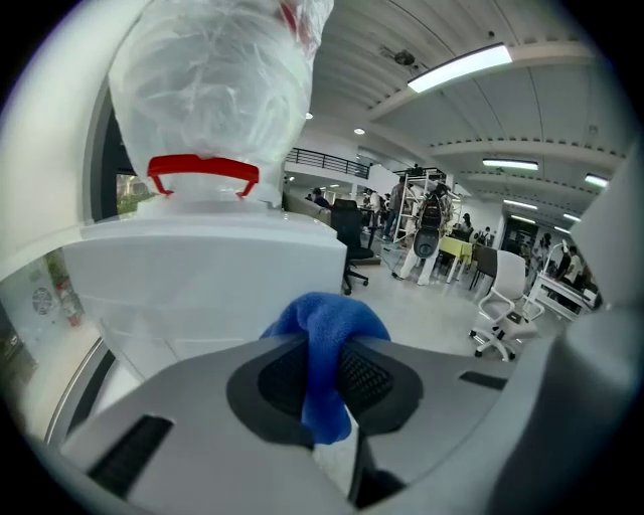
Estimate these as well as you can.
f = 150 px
### The blue cloth seen at (327, 352) is how far from the camera? Round it.
Somewhere near 8 cm.

### depth from camera for the dispenser seen at (211, 271)
Round it.
9 cm.

### I'd like to know the distance between the spot at (355, 291) and the spot at (462, 254). Round it.
Roughly 212 cm in a straight line.

### Please report the distance between the lens and the spot at (265, 219). Round it.
I'd estimate 14 cm.

### Is the spot at (375, 285) located more distant from the camera compared to the spot at (261, 240)? True or false?
True

### Need depth of the spot at (462, 254) from the camera. Round it.
Estimated at 208 cm.

### Estimate the distance from the camera to the spot at (378, 121). Round it.
It's about 230 cm away.

### distance camera the spot at (355, 291)
Round it.
172 cm from the camera.

